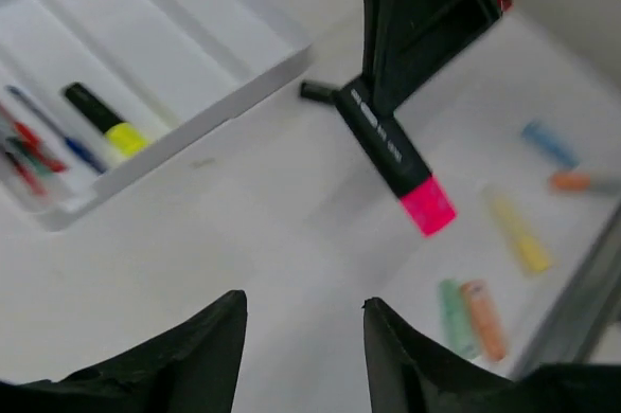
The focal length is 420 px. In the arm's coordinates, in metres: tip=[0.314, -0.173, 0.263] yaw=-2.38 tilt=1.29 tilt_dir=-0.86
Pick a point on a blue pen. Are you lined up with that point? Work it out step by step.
Blue pen: at (75, 146)
Spot straight below the gripper: (264, 381)
Gap right in the picture ≈ -0.202 m
Gap up in the picture ≈ 0.216 m
Picture right, in the arm's axes = (cos(yaw), sin(yaw)) = (cos(-2.38), sin(-2.38)) = (-0.724, -0.690)
Picture up, in the arm's axes = (-sin(yaw), cos(yaw)) = (0.690, -0.724)
Move = gap right * picture right + gap up * picture up = -0.202 * (-0.724, -0.690) + 0.216 * (0.690, -0.724) = (0.295, -0.017) m
Target = tip + move = (0.314, -0.173) + (0.295, -0.017) = (0.609, -0.190) m
Length of the move = sqrt(0.295^2 + (-0.017)^2) = 0.295 m
Lined up (within 0.02 m)? 0.295 >= 0.02, so no
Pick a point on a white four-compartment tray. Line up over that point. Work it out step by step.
White four-compartment tray: at (181, 67)
Spot straight below the gripper: (264, 381)
Gap right in the picture ≈ -0.117 m
Gap up in the picture ≈ 0.342 m
Picture right, in the arm's axes = (cos(yaw), sin(yaw)) = (cos(-2.38), sin(-2.38)) = (-0.724, -0.690)
Picture up, in the arm's axes = (-sin(yaw), cos(yaw)) = (0.690, -0.724)
Move = gap right * picture right + gap up * picture up = -0.117 * (-0.724, -0.690) + 0.342 * (0.690, -0.724) = (0.321, -0.167) m
Target = tip + move = (0.314, -0.173) + (0.321, -0.167) = (0.635, -0.340) m
Length of the move = sqrt(0.321^2 + (-0.167)^2) = 0.362 m
Lined up before moving (within 0.02 m)? 0.362 >= 0.02, so no
